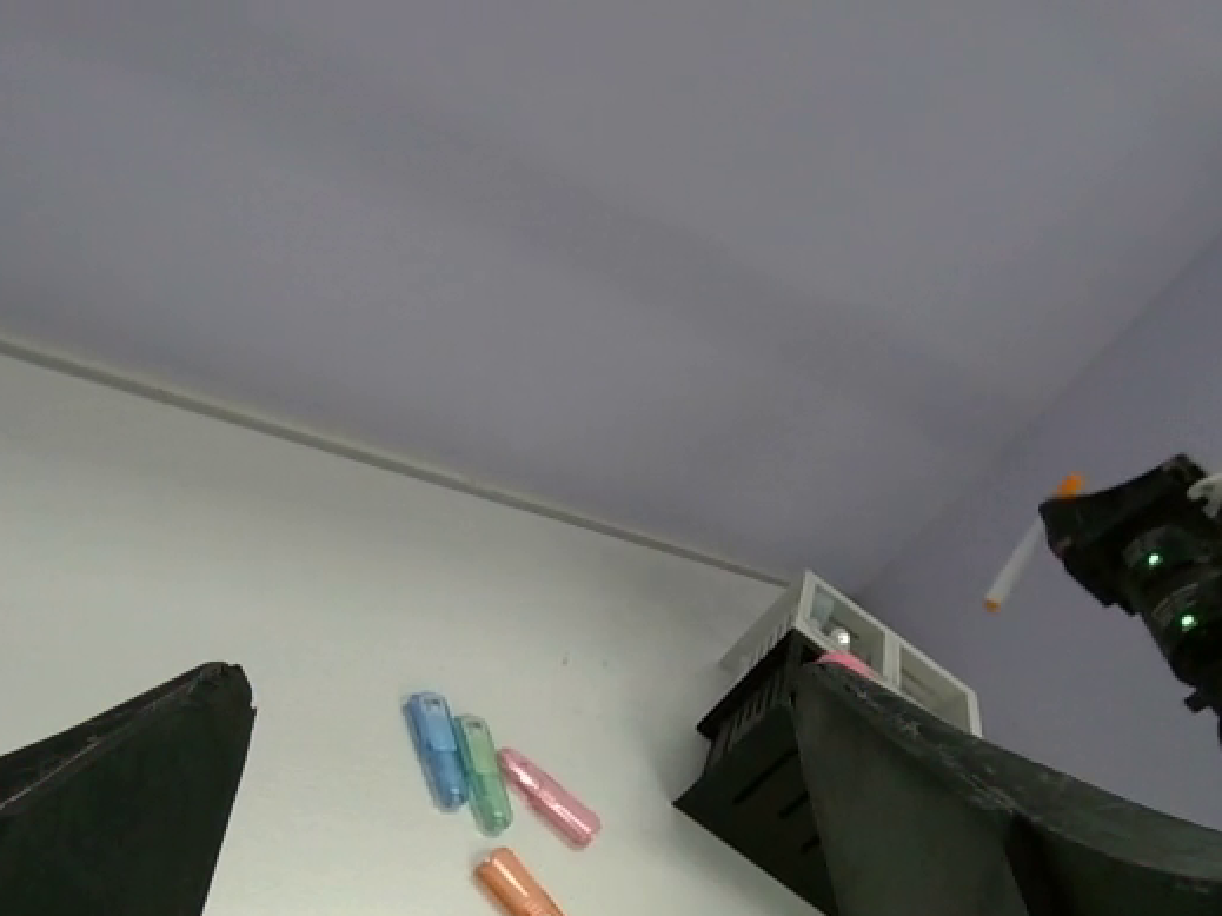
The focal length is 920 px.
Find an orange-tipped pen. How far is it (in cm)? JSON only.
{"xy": [514, 888], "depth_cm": 54.4}
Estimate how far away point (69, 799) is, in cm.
9.6
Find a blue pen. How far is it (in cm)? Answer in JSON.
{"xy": [432, 724], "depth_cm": 60.5}
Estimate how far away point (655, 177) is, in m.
0.729
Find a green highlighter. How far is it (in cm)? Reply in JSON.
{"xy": [488, 794], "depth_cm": 59.1}
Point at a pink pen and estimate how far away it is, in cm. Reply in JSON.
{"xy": [545, 794], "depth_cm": 61.5}
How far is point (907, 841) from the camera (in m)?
0.104
